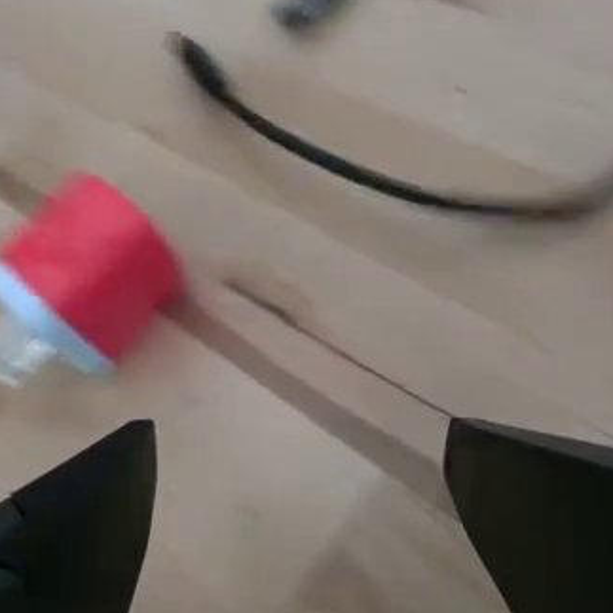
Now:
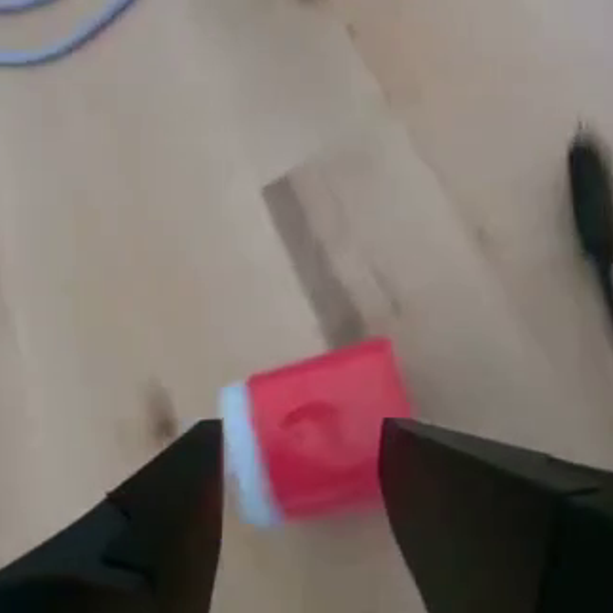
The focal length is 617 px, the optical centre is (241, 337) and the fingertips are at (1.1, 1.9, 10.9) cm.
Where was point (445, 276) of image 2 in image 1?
[135, 163]
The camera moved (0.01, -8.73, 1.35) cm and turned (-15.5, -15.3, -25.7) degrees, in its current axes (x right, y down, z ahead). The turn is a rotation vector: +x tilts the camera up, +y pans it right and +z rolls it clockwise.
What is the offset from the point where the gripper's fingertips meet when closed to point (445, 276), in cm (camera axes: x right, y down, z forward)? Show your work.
Match in image 1: (135, 163)
Lens distortion: small
Without the rotation = (135, 163) rotated by (15.5, 15.3, 25.7) degrees = (432, -30)
Disparity in y = -30 - 276 = -306 px
Pixels from centre = -30 - 337 = -367 px
Depth = (focal length * move down - pixels from centre * move ahead) / disparity = (617 * (-8.73) - (-367) * 1.35) / (-306) = (-5386.41 - (-495.45)) / (-306) = -4890.96 / (-306) = 16.0 cm
Right of the camera = (x - centre x) * depth / focal length = (445 - 241) * 16.0 / 617 = 5.3 cm
Down from the camera = (y - centre y) * depth / focal length = (276 - 337) * 16.0 / 617 = -1.6 cm
From the fingertips = (right, down, depth) - fingertips = (5.3, -1.6, 16.0) - (1.1, 1.9, 10.9) = (4.2, -3.5, 5.1) cm
Between the fingers? no
